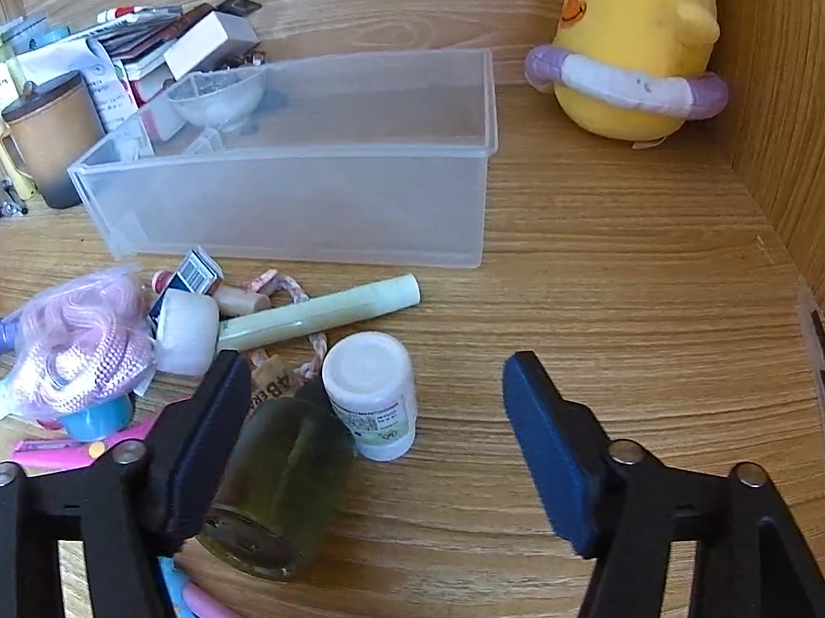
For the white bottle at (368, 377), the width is 0.03 metres.
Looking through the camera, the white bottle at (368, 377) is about 0.14 metres away.
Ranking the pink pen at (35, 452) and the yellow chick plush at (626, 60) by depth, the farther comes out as the yellow chick plush.
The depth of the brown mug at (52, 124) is 0.33 metres.
